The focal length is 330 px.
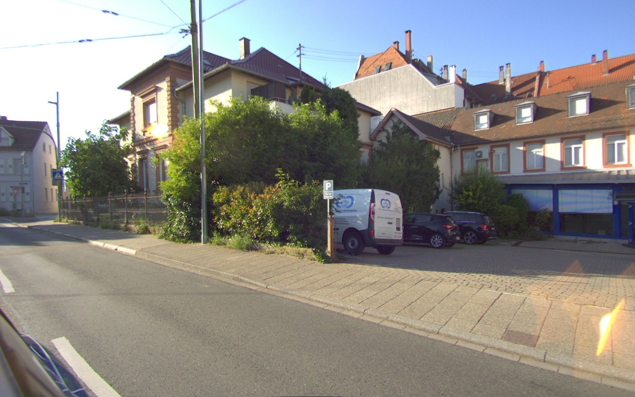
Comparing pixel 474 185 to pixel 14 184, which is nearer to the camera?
pixel 474 185

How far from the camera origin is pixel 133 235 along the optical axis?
13.1m

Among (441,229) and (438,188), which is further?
(438,188)

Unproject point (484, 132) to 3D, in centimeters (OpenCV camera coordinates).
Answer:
(1341, -492, 2569)

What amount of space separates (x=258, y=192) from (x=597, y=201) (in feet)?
62.7

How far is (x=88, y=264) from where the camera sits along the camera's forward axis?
8.09 meters

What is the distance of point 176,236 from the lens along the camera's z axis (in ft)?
35.6

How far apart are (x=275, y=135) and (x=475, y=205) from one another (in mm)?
15474

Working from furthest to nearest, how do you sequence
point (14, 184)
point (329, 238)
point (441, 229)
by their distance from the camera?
point (14, 184), point (441, 229), point (329, 238)

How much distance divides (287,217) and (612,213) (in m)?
18.7

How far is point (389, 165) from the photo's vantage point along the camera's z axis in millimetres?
17849

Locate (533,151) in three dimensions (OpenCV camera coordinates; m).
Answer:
(15.57, -3.17, 23.25)

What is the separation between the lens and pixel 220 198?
362 inches

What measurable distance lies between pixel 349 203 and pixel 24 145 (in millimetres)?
53677

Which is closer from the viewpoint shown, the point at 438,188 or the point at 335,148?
the point at 335,148

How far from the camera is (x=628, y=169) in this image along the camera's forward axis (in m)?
19.8

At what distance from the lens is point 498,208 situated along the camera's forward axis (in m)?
20.3

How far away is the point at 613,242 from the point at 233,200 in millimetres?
20035

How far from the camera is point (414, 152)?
21.1m

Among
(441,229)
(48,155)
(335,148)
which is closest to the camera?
(335,148)

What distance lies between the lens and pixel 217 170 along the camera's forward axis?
10344 mm

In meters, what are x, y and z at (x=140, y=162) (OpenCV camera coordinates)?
(-11.15, -2.20, 21.41)

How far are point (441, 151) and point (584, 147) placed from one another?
8.62 metres
